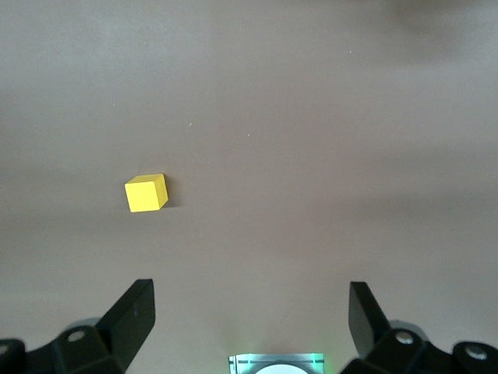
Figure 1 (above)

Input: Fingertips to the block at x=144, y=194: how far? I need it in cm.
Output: approx. 42.9 cm
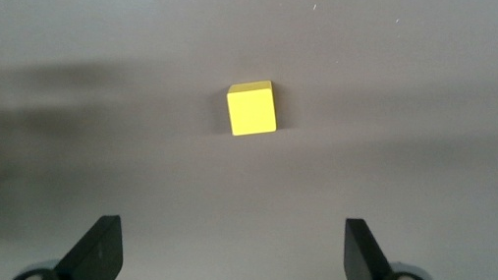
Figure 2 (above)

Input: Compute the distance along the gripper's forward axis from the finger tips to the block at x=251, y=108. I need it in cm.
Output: approx. 25.9 cm
